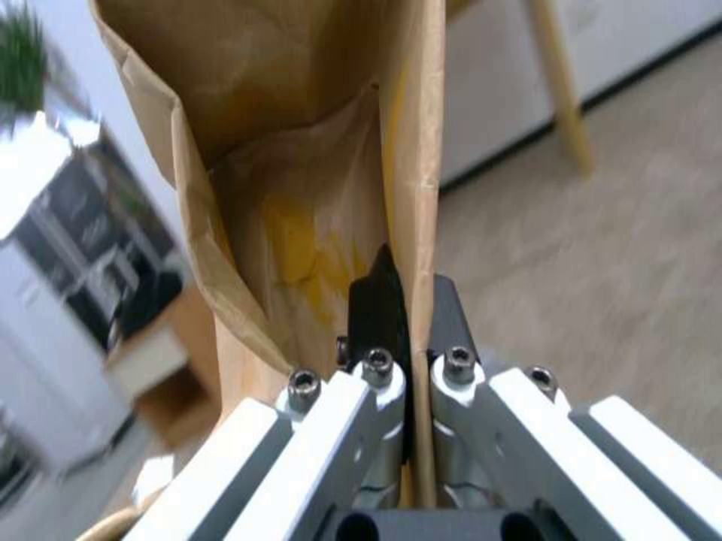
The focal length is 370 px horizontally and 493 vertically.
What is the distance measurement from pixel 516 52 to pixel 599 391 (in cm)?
129.1

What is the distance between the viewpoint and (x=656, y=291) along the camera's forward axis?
783 millimetres

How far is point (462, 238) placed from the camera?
136.6 centimetres

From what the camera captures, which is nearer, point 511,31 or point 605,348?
point 605,348

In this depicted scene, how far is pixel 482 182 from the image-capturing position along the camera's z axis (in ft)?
5.122

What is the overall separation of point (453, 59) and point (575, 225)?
2.944ft

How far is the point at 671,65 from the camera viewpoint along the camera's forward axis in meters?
1.346

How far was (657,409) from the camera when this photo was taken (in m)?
0.635

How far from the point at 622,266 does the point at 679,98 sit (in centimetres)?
65.2

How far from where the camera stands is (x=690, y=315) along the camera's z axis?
0.708 metres

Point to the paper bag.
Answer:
(301, 151)

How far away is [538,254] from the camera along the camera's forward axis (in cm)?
107.1

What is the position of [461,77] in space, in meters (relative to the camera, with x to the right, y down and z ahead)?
(0.466, -0.681, 1.713)

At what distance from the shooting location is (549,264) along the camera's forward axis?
101.8 cm

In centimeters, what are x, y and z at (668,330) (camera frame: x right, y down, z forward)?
(60.1, 8.7, 71.5)

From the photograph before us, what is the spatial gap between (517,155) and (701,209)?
75.7cm

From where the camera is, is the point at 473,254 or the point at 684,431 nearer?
the point at 684,431
